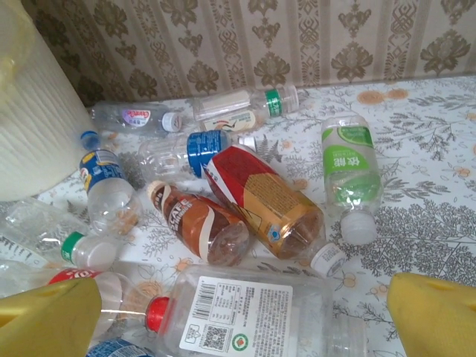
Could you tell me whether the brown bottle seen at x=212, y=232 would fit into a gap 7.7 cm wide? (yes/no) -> Yes.
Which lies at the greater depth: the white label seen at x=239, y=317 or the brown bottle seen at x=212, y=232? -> The brown bottle.
